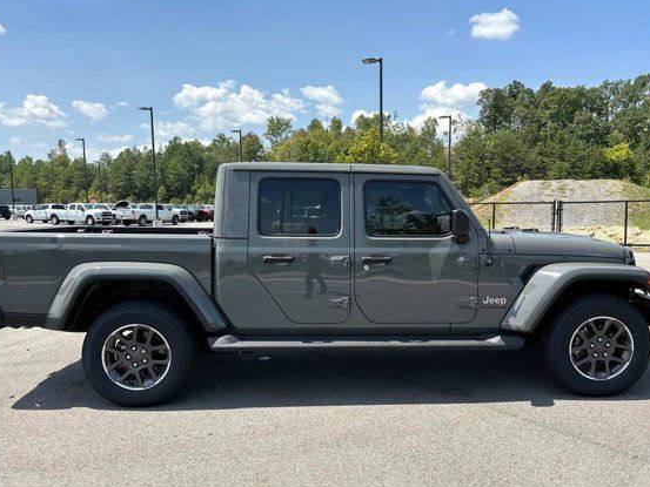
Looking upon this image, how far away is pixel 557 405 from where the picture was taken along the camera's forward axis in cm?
417

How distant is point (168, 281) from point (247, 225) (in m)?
0.76

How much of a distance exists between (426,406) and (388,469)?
110cm

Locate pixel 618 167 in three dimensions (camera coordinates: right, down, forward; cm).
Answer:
(4356, -1130, 7714)

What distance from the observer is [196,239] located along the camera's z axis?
427 cm

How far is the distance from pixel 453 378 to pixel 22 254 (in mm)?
3891

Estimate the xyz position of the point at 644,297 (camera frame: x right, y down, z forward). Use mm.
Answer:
(2810, 476, 4543)

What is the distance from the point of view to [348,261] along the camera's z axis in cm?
427

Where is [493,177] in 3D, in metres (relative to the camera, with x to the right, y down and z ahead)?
(23.04, -9.00, 71.38)

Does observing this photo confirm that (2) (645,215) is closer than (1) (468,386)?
No

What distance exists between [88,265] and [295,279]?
1644 millimetres

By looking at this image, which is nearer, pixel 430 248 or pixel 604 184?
pixel 430 248

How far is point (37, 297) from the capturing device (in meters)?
4.20

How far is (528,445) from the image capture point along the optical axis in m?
3.48

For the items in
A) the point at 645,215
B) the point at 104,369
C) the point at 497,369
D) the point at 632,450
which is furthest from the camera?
the point at 645,215

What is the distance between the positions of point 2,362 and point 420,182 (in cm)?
473

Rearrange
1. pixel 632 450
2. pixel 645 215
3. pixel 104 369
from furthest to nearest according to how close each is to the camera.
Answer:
pixel 645 215
pixel 104 369
pixel 632 450

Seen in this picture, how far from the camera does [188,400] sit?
172 inches

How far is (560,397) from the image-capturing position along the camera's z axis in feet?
14.3

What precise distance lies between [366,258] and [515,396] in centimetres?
175

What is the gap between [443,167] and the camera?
7497cm

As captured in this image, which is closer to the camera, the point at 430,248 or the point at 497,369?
the point at 430,248

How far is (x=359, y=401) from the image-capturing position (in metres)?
4.30
